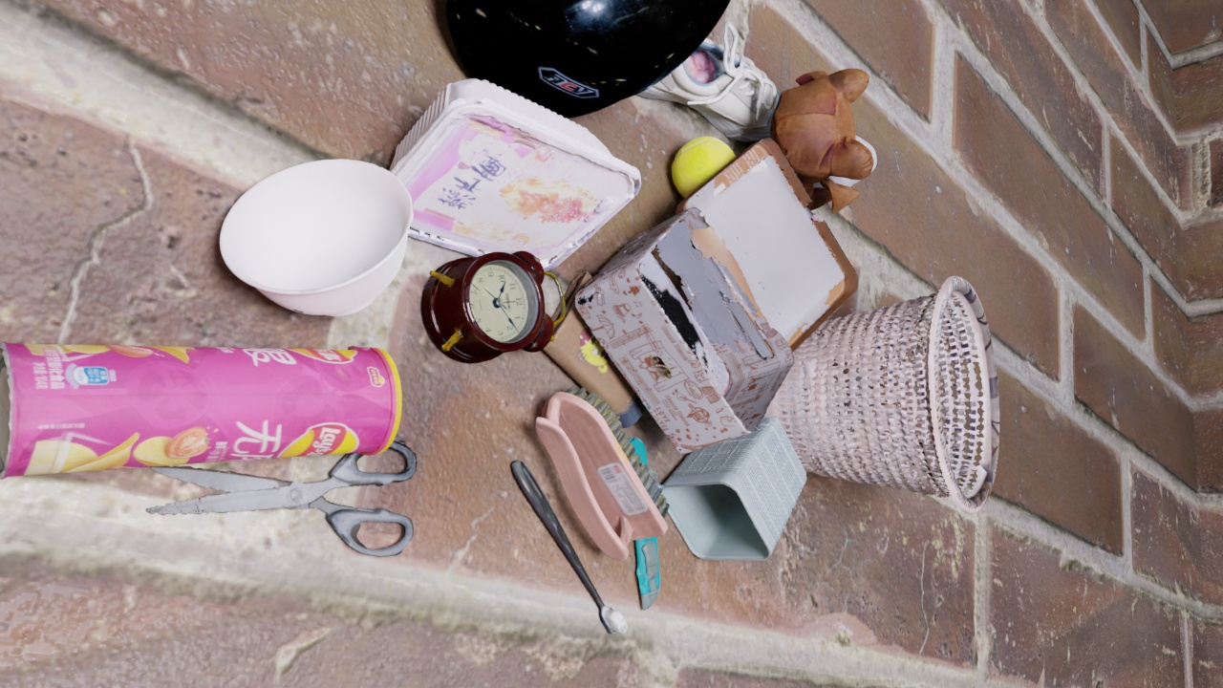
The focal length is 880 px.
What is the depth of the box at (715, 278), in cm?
79.2
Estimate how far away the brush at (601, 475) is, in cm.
71.5
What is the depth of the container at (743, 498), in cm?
82.2
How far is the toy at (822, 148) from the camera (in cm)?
91.1
